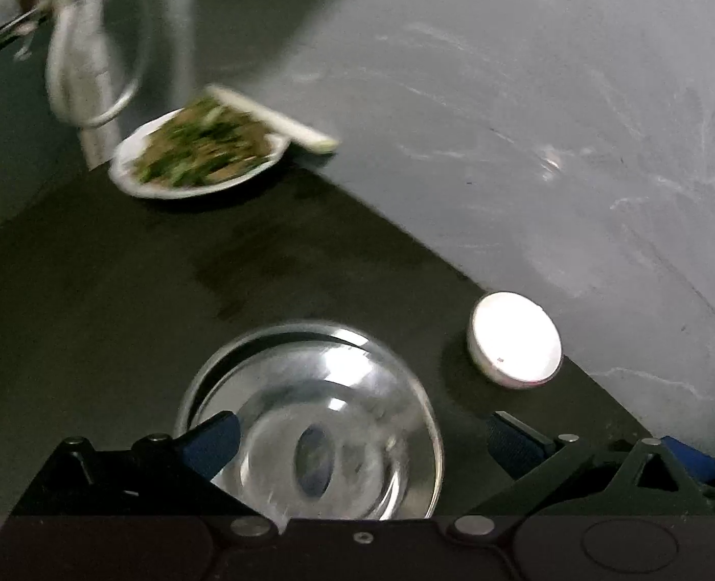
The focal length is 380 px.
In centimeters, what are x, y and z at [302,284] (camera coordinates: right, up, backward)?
(-4.8, 0.5, -33.0)

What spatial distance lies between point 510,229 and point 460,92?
12.7 centimetres

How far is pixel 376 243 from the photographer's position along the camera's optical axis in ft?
1.238

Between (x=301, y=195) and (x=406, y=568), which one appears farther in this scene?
(x=301, y=195)

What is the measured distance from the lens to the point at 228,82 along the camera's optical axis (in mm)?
446

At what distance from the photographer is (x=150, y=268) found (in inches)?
12.30

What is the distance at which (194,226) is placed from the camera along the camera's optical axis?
351 millimetres

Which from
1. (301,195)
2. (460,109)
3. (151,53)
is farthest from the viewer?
(151,53)

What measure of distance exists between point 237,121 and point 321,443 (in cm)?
32.7

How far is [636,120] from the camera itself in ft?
0.633

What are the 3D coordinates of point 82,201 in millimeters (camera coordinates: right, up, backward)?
(-319, 111, -351)

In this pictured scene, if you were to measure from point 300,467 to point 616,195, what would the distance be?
0.299m

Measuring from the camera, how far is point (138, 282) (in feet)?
0.986

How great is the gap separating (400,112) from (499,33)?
12.3cm

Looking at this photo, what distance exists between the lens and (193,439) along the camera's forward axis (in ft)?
0.344

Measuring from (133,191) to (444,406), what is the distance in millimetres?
346

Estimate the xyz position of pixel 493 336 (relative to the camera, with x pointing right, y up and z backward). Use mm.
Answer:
(111, -36, -296)

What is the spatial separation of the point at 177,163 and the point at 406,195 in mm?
235

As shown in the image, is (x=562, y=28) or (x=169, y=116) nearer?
(x=562, y=28)

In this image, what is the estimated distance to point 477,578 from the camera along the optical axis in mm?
41

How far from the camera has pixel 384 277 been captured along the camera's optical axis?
0.351 metres

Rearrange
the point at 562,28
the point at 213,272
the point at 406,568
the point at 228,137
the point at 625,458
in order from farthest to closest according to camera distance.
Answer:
1. the point at 228,137
2. the point at 213,272
3. the point at 562,28
4. the point at 625,458
5. the point at 406,568

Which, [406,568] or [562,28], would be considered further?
[562,28]
